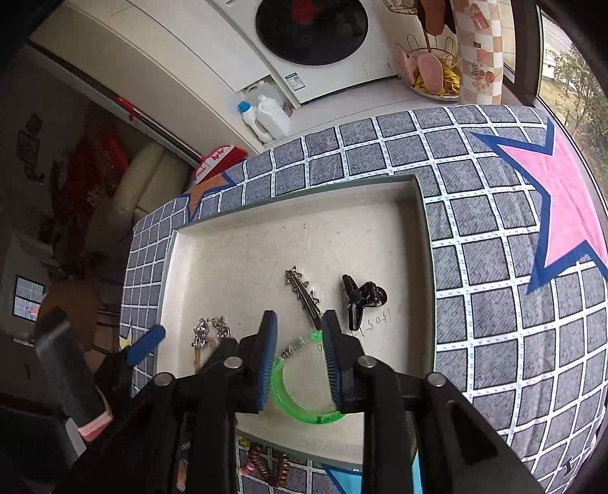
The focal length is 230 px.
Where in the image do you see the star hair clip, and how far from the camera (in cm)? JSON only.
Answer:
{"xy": [304, 296], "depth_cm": 19.0}

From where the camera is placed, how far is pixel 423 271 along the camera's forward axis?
0.503 ft

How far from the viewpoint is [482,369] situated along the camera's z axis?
0.114 m

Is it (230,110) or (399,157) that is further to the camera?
(230,110)

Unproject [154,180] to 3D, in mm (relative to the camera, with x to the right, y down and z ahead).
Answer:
(-734, -406, 987)

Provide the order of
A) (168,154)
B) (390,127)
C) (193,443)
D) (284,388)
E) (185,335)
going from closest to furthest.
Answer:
(193,443) → (284,388) → (390,127) → (185,335) → (168,154)

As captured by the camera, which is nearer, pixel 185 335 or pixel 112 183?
pixel 185 335

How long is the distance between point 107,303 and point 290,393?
5.785ft

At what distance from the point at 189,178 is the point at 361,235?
1386 mm

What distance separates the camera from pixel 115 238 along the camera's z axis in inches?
41.37

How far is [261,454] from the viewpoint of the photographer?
171 millimetres

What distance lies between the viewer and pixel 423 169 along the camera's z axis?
178mm

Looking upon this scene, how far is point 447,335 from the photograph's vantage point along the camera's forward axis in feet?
0.449

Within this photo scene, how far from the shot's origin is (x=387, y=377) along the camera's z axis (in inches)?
2.44

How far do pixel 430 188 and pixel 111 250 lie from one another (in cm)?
169.1

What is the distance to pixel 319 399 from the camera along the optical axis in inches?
6.44

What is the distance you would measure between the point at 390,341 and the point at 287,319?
8.9cm

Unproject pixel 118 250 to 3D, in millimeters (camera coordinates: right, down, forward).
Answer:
(-1173, -56, 1201)
